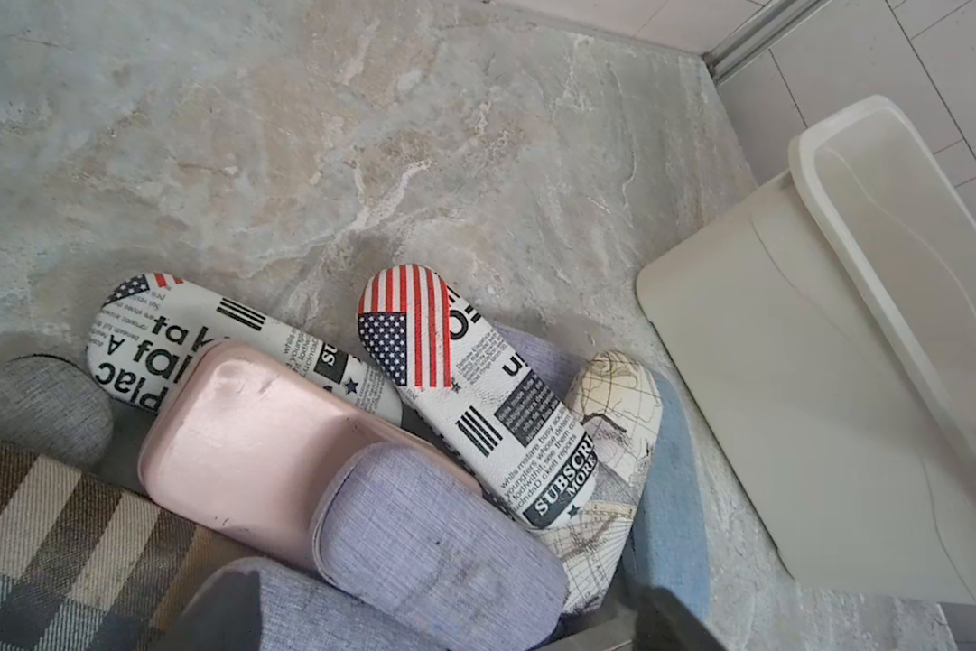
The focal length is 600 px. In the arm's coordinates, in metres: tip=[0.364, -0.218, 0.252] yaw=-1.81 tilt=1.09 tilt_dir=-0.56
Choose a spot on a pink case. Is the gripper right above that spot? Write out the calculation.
Pink case: pixel (259, 438)
Spot straight below the gripper: (183, 613)
Error right in the image ≈ 0.010 m
Error up in the image ≈ 0.062 m
Image right, in the arm's axes = (cos(yaw), sin(yaw)) = (cos(-1.81), sin(-1.81)) = (-0.237, -0.972)
Image up, in the arm's axes = (-sin(yaw), cos(yaw)) = (0.972, -0.237)
Move = error right × image right + error up × image up = 0.010 × (-0.237, -0.972) + 0.062 × (0.972, -0.237) = (0.058, -0.024) m
Goal = tip + move = (0.364, -0.218) + (0.058, -0.024) = (0.422, -0.242) m
Distance to move = √(0.058² + (-0.024)²) = 0.063 m
Lined up (within 0.02 m)? 0.063 ≥ 0.02, so no
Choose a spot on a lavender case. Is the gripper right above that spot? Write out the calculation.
Lavender case: pixel (435, 540)
Spot straight below the gripper: (183, 613)
Error right in the image ≈ 0.086 m
Error up in the image ≈ 0.025 m
Image right, in the arm's axes = (cos(yaw), sin(yaw)) = (cos(-1.81), sin(-1.81)) = (-0.237, -0.972)
Image up, in the arm's axes = (-sin(yaw), cos(yaw)) = (0.972, -0.237)
Move = error right × image right + error up × image up = 0.086 × (-0.237, -0.972) + 0.025 × (0.972, -0.237) = (0.004, -0.090) m
Goal = tip + move = (0.364, -0.218) + (0.004, -0.090) = (0.368, -0.308) m
Distance to move = √(0.004² + (-0.090)²) = 0.090 m
Lined up (within 0.02 m)? 0.090 ≥ 0.02, so no
